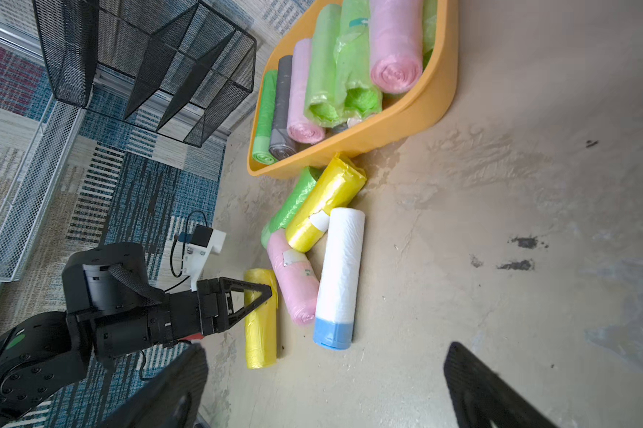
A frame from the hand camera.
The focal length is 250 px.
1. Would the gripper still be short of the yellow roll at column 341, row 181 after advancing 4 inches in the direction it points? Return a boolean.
true
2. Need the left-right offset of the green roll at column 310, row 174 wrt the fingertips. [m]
0.023 metres left
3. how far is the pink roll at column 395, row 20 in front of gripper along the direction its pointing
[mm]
204 millimetres
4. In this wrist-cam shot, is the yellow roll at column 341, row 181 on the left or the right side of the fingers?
right
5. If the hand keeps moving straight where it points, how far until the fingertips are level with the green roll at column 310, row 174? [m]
0.286 metres
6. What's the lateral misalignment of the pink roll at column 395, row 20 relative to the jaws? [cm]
6.1 centimetres right
